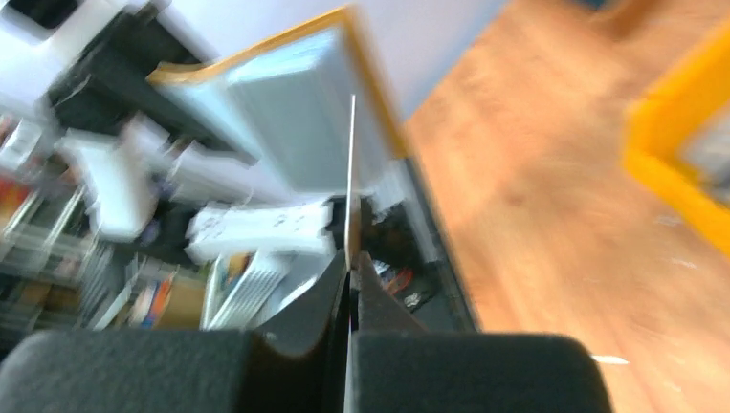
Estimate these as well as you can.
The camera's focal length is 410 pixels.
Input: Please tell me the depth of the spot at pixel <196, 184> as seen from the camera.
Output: about 33.5 inches
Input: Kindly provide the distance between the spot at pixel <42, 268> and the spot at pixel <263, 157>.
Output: about 182.4 inches
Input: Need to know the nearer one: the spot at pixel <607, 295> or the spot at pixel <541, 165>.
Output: the spot at pixel <607, 295>
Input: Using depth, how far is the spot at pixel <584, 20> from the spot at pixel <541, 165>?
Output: about 7.7 inches
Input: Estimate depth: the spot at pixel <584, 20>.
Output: about 19.9 inches
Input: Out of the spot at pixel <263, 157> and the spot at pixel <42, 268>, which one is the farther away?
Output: the spot at pixel <42, 268>
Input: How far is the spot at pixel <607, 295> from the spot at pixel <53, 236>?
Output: about 183.4 inches
